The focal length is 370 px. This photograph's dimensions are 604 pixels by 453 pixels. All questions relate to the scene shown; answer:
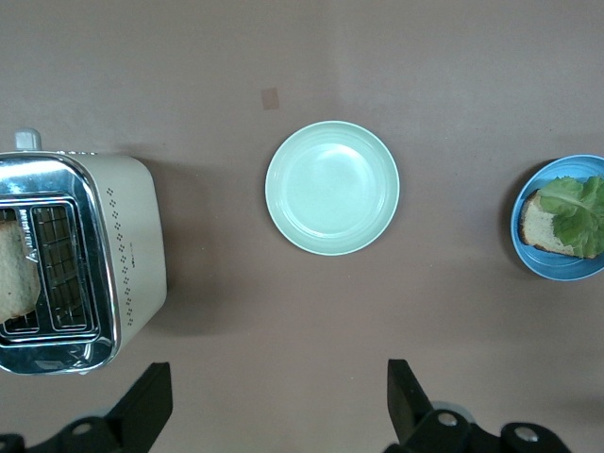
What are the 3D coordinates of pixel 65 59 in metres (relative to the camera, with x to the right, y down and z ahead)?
(-0.342, -0.244, 0.518)

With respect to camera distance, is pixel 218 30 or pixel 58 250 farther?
pixel 218 30

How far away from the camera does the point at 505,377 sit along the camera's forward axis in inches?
24.94

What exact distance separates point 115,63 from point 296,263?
396mm

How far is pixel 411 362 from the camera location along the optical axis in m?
0.623

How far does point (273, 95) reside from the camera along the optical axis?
53.6 centimetres

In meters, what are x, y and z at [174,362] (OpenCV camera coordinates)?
(-0.220, 0.222, 0.611)

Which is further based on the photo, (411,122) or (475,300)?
(475,300)

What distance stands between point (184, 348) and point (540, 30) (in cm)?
73.6

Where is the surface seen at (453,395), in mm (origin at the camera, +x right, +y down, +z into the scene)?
(261, 290, 637)

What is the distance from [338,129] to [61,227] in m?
0.372

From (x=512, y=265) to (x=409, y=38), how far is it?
393 millimetres

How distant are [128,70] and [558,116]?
645 mm

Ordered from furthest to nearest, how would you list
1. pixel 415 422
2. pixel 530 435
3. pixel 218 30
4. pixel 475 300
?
pixel 475 300 → pixel 218 30 → pixel 415 422 → pixel 530 435

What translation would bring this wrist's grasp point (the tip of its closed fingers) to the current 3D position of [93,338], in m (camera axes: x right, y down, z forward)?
(-0.227, 0.059, 0.244)

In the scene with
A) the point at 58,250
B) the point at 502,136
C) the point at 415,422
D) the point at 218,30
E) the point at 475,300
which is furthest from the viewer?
the point at 475,300

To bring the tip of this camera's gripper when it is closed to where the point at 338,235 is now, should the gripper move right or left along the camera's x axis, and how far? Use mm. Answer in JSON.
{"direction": "right", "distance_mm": 62}

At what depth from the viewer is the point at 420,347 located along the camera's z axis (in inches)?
24.35

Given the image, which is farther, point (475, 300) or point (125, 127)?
point (475, 300)

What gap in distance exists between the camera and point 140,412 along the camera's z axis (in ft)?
0.397

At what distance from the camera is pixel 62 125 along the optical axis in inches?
21.04

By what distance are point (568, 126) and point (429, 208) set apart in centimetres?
24.4

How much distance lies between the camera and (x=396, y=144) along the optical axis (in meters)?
0.555

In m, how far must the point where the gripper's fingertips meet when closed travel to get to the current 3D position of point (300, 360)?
0.480

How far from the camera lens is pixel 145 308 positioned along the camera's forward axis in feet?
1.598

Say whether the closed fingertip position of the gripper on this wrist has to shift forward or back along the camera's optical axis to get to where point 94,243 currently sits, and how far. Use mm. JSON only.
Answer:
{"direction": "forward", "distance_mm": 224}

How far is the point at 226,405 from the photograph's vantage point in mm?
629
